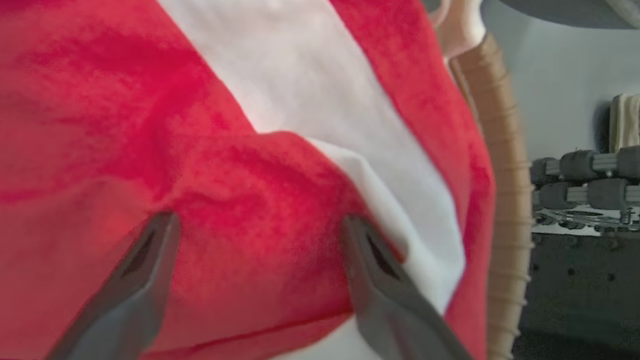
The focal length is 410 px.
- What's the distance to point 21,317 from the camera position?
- Roughly 9.2 cm.
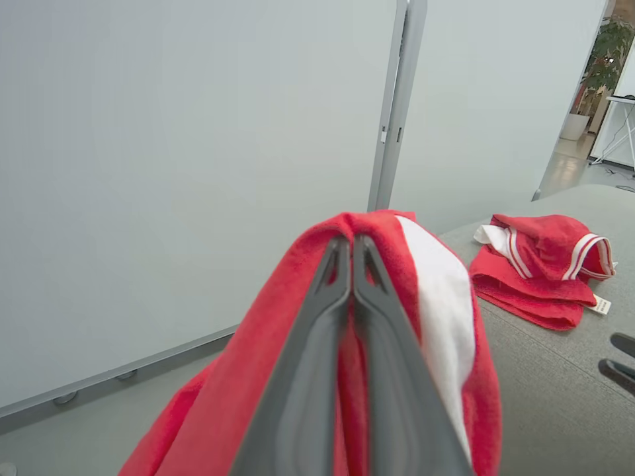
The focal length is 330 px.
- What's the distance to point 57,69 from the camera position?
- Roughly 37.8 cm.
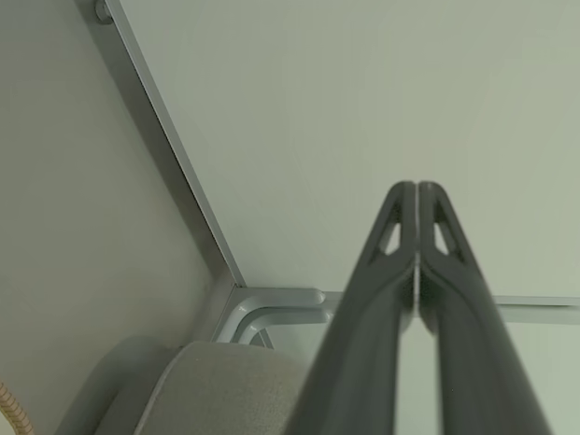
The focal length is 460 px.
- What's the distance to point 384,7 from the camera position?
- Roughly 50.0 cm.
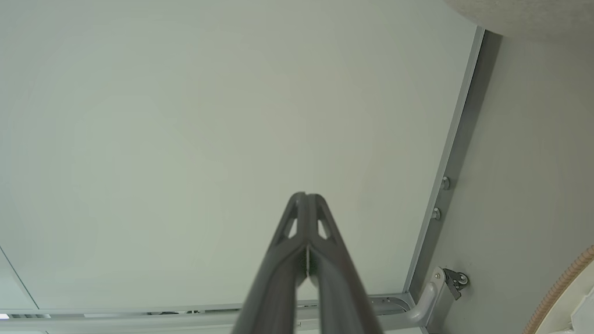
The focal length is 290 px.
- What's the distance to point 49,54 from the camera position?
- Roughly 52.6 cm.
